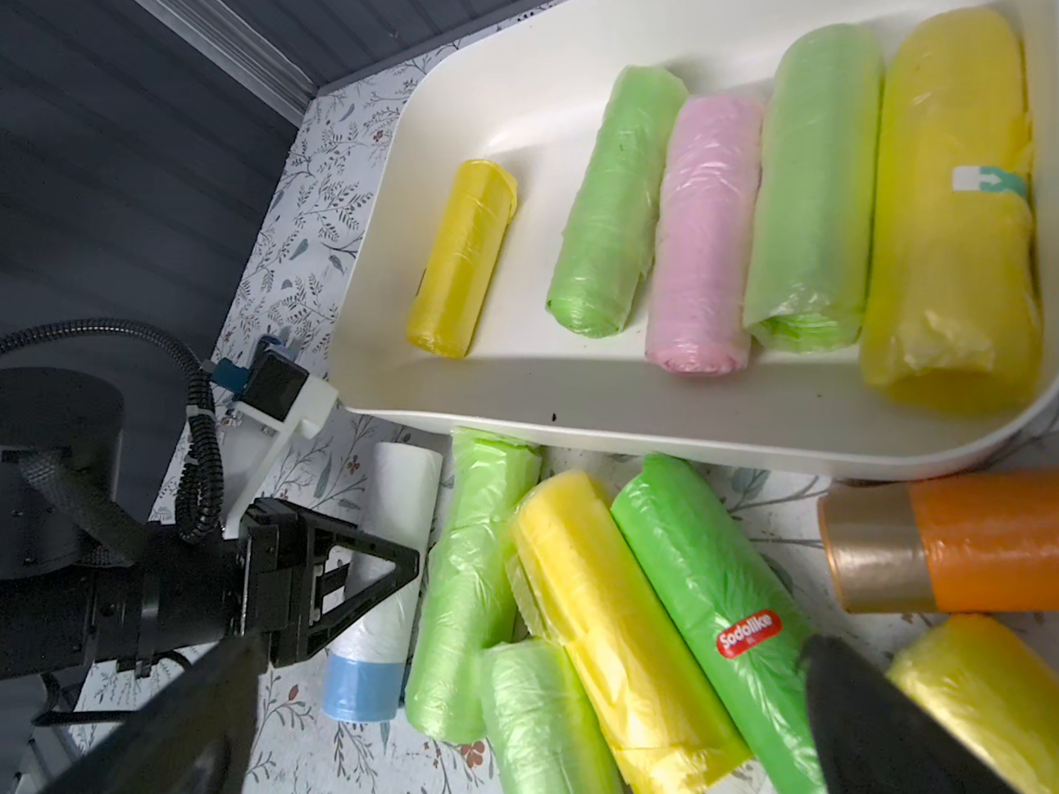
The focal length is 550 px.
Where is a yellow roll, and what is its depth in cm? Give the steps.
Position in the image: (443, 318)
Opposite edges: (432, 352), (494, 163)
Size in the image = √((494 - 432)² + (352 - 163)²) = 199 px
Physical size ≈ 13.2 cm
Depth = focal length · physical size / size in the image = 550 · 13.2 / 199 = 36.5 cm
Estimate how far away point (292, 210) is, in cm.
64.0
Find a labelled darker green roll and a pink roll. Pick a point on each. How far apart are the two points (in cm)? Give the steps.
Labelled darker green roll: pixel (743, 625), depth ≈ 21.0 cm
Pink roll: pixel (700, 342), depth ≈ 25.4 cm
Gap in the image plane ≈ 10.2 cm
Depth gap = 25.4 - 21.0 = 4.4 cm
Straight-line distance = √(gap in the image plane² + depth gap²) = √(10.2² + 4.4²) = 11.1 cm
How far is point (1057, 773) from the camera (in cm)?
15.5
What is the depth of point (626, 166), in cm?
30.5
